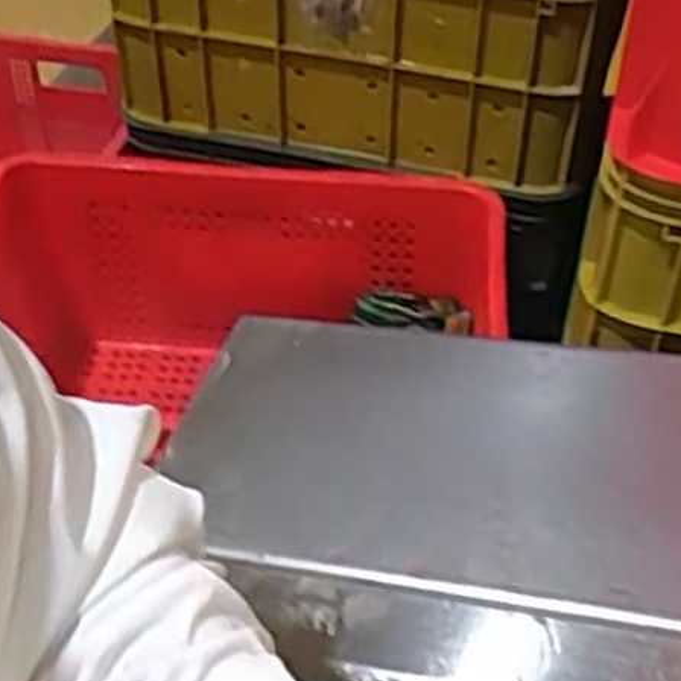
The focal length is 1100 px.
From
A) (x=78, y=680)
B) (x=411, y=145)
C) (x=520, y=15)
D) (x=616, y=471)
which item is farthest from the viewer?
(x=411, y=145)

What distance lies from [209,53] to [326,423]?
1.885 ft

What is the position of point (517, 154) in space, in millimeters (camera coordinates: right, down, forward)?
(178, -187, 1092)

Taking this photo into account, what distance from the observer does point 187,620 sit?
0.352 m

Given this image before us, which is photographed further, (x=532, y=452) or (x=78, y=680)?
(x=532, y=452)

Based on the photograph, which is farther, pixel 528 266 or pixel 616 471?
pixel 528 266

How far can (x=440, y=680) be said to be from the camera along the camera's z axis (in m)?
0.531

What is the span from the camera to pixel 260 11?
1072 mm

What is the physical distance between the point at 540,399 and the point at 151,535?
346 mm

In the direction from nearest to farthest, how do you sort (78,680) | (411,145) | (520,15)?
(78,680), (520,15), (411,145)

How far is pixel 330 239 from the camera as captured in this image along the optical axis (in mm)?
1165

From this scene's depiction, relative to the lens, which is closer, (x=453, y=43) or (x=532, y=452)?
(x=532, y=452)

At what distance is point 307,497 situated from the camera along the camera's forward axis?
62.7 centimetres

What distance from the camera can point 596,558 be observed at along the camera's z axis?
573 millimetres

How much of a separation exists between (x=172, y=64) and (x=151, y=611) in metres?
0.884

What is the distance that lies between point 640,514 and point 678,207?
0.230 meters

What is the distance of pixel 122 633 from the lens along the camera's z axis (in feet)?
1.122

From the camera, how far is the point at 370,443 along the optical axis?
662 millimetres

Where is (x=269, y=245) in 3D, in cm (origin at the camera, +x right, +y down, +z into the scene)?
(-7.5, -10.2, 117.8)

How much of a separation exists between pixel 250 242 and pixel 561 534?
0.663 meters

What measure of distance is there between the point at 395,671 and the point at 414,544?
77 mm

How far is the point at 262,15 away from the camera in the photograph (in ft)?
3.527

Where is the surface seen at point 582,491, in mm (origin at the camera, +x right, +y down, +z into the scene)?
(135, 84, 605)
